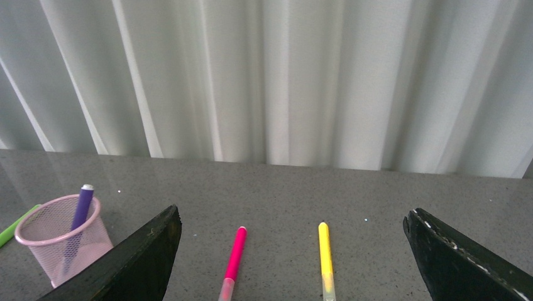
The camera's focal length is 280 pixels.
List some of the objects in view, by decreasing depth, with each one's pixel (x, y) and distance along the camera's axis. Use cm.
1. yellow marker: [326, 263]; 42.6 cm
2. pink marker: [230, 275]; 40.7 cm
3. purple marker: [87, 191]; 38.6 cm
4. pink mesh cup: [61, 253]; 35.9 cm

